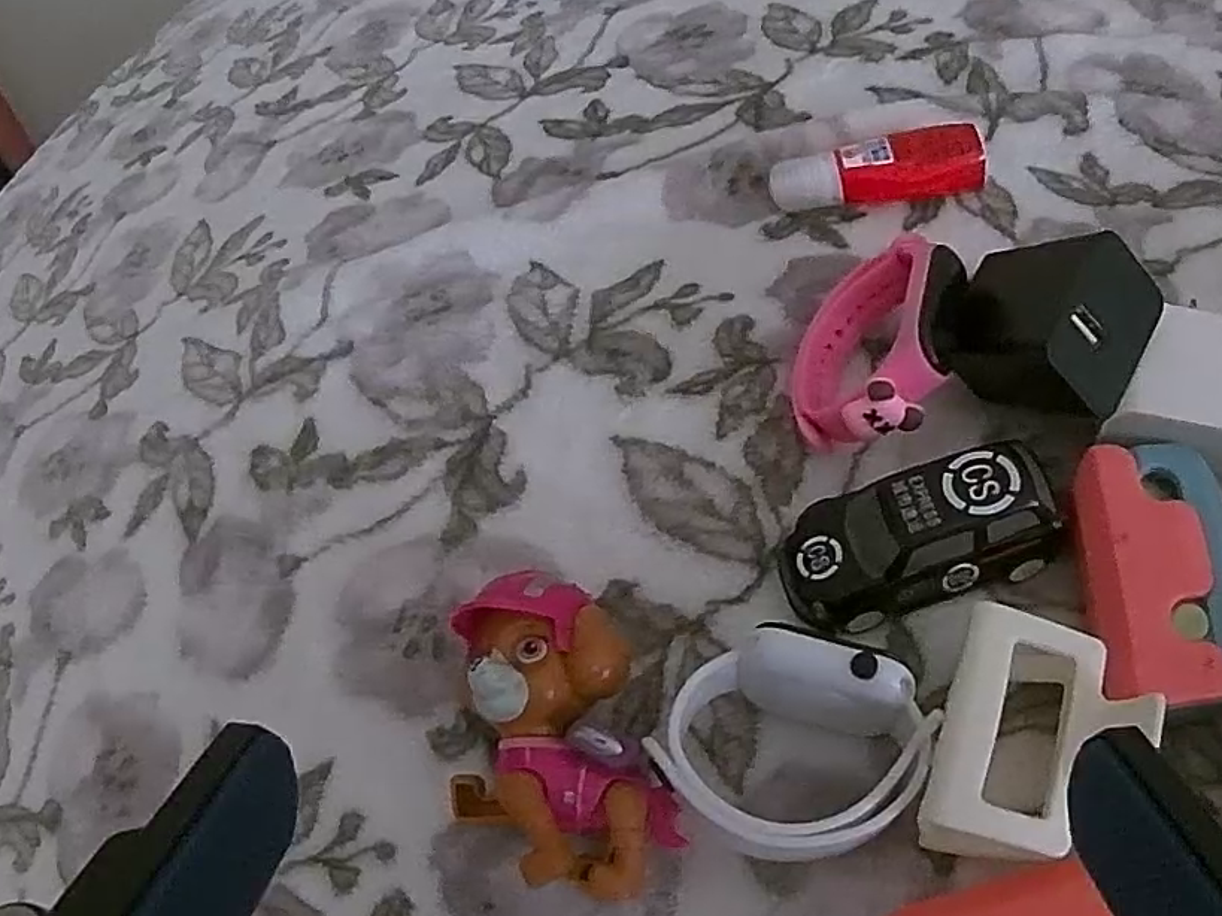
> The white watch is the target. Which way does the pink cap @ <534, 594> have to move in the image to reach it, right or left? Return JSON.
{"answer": "right"}
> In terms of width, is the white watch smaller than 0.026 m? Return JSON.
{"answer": false}
